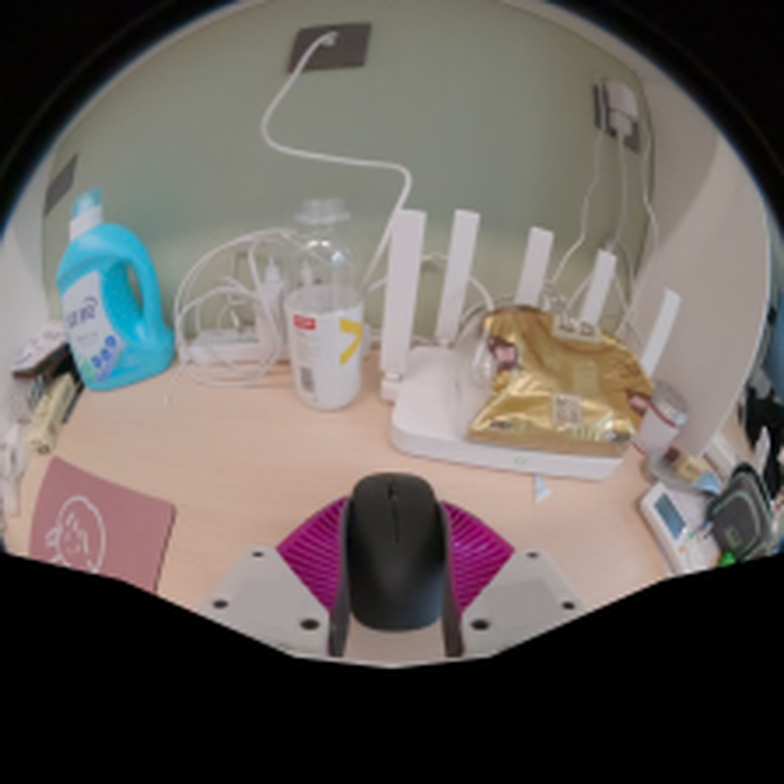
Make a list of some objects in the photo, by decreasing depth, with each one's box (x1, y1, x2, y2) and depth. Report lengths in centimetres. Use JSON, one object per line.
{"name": "white cable", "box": [164, 228, 298, 402], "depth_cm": 34.4}
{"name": "white power strip", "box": [189, 326, 266, 368], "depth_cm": 32.0}
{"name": "white power adapter", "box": [252, 259, 287, 360], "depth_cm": 29.2}
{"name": "clear plastic bottle", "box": [294, 200, 360, 312], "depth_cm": 20.8}
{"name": "gold foil snack bag", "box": [469, 308, 654, 455], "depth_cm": 20.7}

